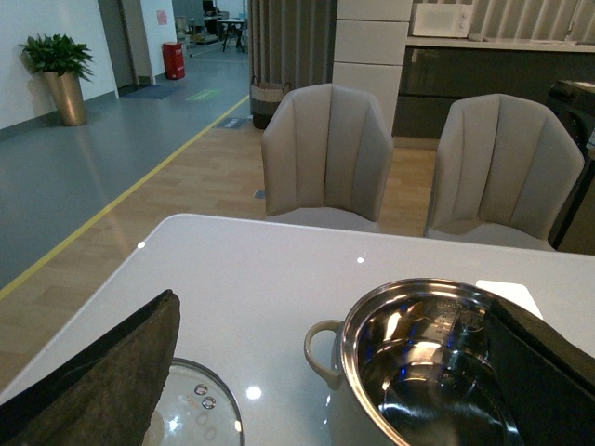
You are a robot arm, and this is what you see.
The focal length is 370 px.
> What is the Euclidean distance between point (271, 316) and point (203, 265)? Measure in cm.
around 19.6 cm
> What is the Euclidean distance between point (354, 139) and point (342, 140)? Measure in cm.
around 4.6 cm
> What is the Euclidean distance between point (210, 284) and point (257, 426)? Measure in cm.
around 29.0 cm
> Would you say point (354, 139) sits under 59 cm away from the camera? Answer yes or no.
no
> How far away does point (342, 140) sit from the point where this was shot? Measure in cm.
around 134.8 cm
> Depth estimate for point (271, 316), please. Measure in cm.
around 60.6 cm
